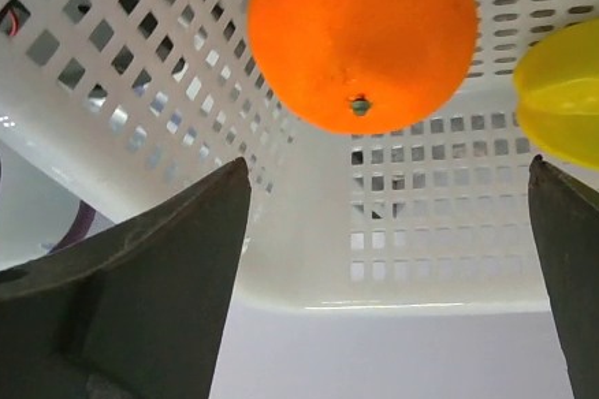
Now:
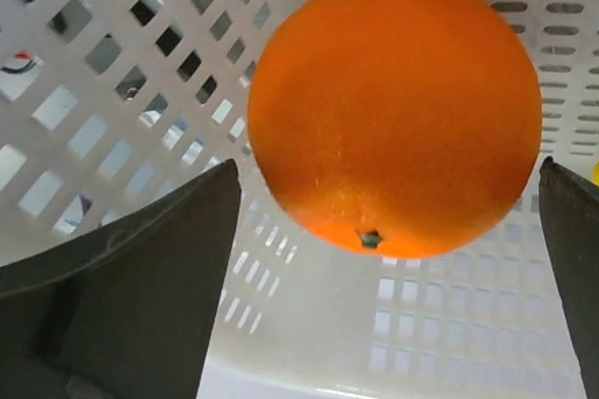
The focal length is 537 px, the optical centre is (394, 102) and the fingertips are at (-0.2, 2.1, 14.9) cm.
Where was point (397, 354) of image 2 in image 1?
[373, 265]
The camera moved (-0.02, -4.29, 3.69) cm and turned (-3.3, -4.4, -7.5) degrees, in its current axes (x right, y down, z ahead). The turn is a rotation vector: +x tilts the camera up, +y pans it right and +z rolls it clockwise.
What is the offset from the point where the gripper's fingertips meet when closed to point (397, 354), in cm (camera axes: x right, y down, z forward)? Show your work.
Same point in image 1: (373, 265)
Lens distortion: small
With the camera's turn undone = (373, 265) rotated by (3.3, 4.4, 7.5) degrees = (395, 230)
Shift in y = 230 − 354 = -124 px
Pixels from centre = 230 − 102 = 128 px
Depth = (focal length × move down − pixels from centre × move ahead) ÷ shift = (537 × (-4.29) − 128 × 3.69) ÷ (-124) = (-2303.73 − 472.32) ÷ (-124) = -2776.05 ÷ (-124) = 22.4 cm
Right of the camera = (x − centre x) × depth ÷ focal length = (397 − 394) × 22.4 ÷ 537 = 0.1 cm
Down from the camera = (y − centre y) × depth ÷ focal length = (354 − 102) × 22.4 ÷ 537 = 10.5 cm
Offset = (right, down, depth) − fingertips = (0.1, 10.5, 22.4) − (-0.2, 2.1, 14.9) = (0.3, 8.4, 7.5) cm
Between the fingers? no
